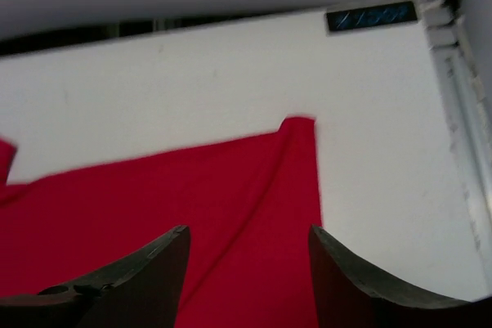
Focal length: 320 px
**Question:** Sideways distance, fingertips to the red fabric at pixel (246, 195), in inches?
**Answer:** 0.5 in left

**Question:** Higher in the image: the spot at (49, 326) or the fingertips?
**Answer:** the fingertips

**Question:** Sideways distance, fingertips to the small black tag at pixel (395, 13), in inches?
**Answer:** 6.7 in right

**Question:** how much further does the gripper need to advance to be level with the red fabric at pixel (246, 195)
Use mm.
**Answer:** 143 mm

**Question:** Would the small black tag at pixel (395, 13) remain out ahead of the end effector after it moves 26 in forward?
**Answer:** nope

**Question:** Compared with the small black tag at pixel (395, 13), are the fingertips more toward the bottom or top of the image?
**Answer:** bottom

